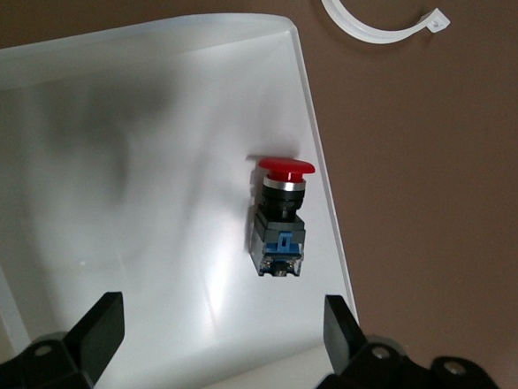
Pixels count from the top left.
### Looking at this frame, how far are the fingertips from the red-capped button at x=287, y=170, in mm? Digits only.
95

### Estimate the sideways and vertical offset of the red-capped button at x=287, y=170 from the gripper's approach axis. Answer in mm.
right 36 / up 58

